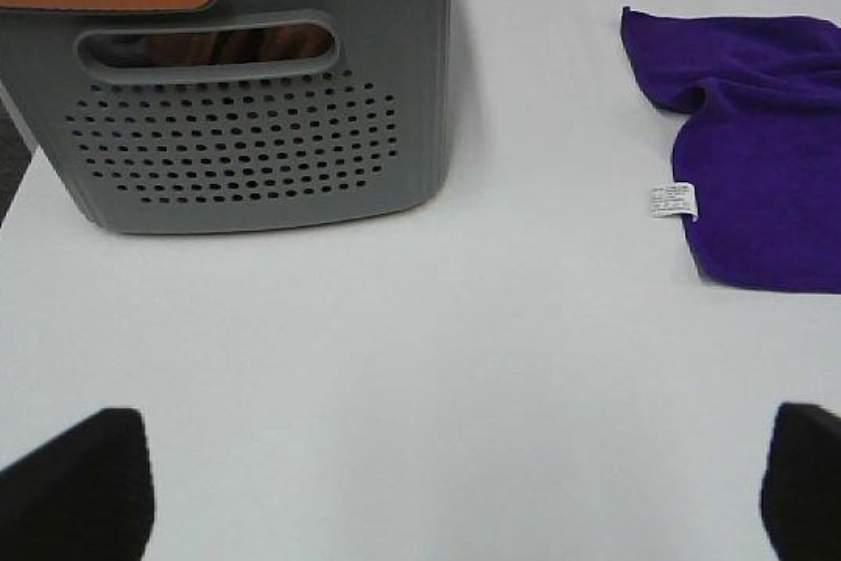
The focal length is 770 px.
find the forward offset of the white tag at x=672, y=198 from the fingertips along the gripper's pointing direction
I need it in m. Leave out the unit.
0.379
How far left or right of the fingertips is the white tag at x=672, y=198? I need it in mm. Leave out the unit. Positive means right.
+144
